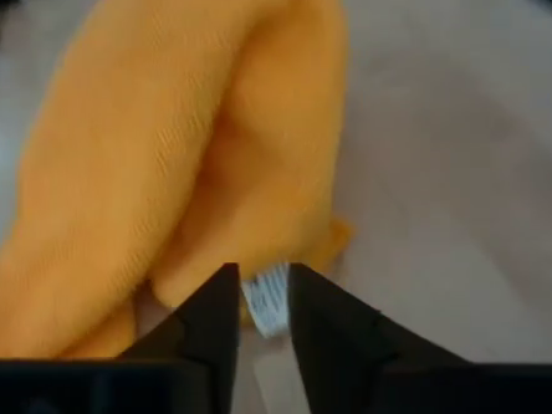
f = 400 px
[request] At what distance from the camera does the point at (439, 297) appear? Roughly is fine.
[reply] I'd say 14 cm.
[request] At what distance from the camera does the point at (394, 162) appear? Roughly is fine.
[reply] I'd say 18 cm.
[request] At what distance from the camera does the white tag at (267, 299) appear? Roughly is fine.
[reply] I'd say 14 cm.
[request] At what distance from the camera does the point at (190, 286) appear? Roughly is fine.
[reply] I'd say 14 cm.
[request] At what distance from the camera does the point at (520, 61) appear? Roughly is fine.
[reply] I'd say 20 cm.
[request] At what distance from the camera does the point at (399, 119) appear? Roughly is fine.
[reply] I'd say 19 cm.
